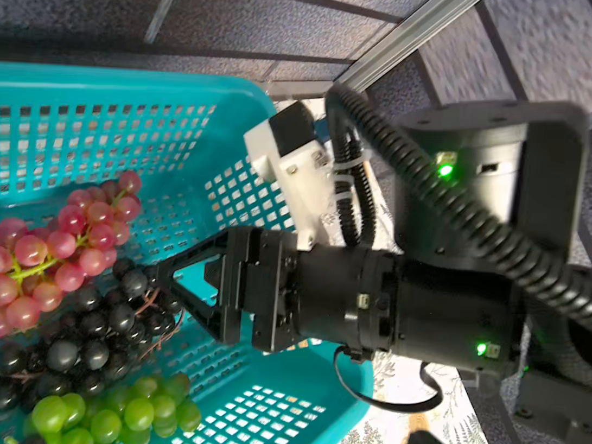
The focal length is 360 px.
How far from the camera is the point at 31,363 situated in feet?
0.662

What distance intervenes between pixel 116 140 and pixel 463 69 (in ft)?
1.673

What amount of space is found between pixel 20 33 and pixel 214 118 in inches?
6.29

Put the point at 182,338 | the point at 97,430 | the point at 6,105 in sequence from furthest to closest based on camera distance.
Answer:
the point at 182,338 > the point at 97,430 > the point at 6,105

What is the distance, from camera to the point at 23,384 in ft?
0.650

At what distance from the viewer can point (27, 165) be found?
0.217 metres

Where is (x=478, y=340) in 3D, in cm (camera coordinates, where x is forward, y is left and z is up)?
(17.4, -7.5, -4.8)

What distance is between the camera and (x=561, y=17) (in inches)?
20.31

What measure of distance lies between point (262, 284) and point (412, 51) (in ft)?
1.764

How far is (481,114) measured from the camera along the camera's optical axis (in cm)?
15.8

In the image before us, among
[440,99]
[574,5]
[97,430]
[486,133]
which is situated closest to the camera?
[486,133]

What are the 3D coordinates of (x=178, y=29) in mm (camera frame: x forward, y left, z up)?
(345, 115, 174)

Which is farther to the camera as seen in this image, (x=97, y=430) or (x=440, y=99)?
(x=440, y=99)

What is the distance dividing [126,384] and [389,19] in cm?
55.0

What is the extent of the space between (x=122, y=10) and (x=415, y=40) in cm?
43.2

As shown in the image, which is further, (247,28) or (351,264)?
(247,28)

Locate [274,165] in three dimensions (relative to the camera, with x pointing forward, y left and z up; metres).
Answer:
(0.239, 0.016, 0.034)

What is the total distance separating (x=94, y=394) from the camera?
21.7cm

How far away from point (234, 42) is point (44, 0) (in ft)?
0.686

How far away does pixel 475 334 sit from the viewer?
0.174m

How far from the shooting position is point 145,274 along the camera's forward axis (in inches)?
10.66

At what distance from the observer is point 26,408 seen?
0.198m

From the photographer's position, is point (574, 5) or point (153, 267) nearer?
point (153, 267)
